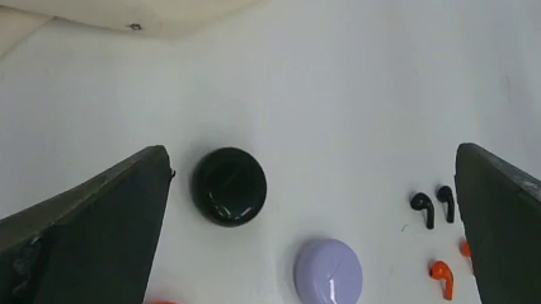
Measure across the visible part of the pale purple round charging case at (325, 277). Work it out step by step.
Actual span ≈ 4.8 cm
Opposite edges: (293, 277), (362, 277)
Span in the image = 362 − 293 = 69 px
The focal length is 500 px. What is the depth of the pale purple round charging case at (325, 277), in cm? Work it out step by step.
Distance = focal length × actual span ÷ span in the image = 500 × 4.8 ÷ 69 = 34.8 cm
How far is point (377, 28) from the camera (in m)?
0.474
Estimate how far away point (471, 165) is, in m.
0.130
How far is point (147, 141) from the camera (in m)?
0.297
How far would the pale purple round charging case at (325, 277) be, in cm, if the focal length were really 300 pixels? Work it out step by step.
Distance = focal length × actual span ÷ span in the image = 300 × 4.8 ÷ 69 = 20.9 cm
